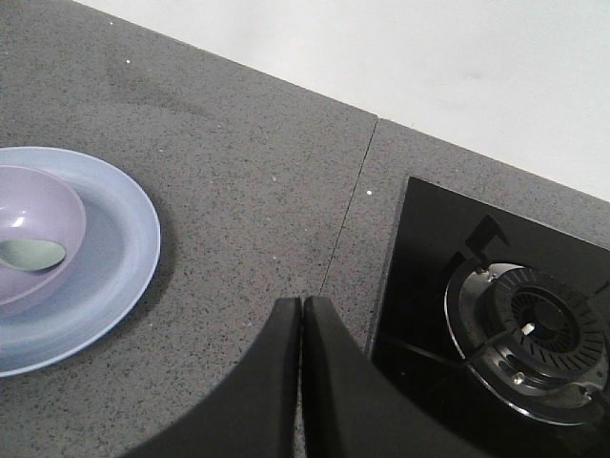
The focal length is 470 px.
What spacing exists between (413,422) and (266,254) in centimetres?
39.2

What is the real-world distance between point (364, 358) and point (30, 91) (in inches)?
22.40

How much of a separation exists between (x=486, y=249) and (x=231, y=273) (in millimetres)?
257

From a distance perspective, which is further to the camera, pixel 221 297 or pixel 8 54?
pixel 8 54

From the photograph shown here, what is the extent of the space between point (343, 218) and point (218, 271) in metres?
0.152

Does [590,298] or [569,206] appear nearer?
[590,298]

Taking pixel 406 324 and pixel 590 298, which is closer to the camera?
pixel 406 324

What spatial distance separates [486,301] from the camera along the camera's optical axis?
1.439ft

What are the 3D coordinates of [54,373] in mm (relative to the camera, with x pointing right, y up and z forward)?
(-182, -116, 343)

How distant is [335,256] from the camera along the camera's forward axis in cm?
47.3

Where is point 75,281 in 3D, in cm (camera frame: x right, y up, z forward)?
(-18.8, -5.6, 38.6)

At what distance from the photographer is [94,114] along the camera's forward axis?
1.737 ft

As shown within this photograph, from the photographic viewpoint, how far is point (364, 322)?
1.409 ft

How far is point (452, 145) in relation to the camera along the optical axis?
0.640 m

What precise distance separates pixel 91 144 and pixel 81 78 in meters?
0.118

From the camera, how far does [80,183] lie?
0.440 metres

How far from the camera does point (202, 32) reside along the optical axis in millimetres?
645

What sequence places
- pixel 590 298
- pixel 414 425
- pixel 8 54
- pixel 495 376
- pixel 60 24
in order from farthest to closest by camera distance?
pixel 60 24 > pixel 8 54 > pixel 590 298 > pixel 495 376 > pixel 414 425

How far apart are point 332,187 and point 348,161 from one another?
53 mm

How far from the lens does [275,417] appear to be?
67 millimetres

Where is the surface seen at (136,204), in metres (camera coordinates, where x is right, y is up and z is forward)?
(-0.155, 0.008, 0.432)

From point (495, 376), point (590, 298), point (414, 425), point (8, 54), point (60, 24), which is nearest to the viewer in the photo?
point (414, 425)

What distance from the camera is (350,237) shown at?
1.620ft
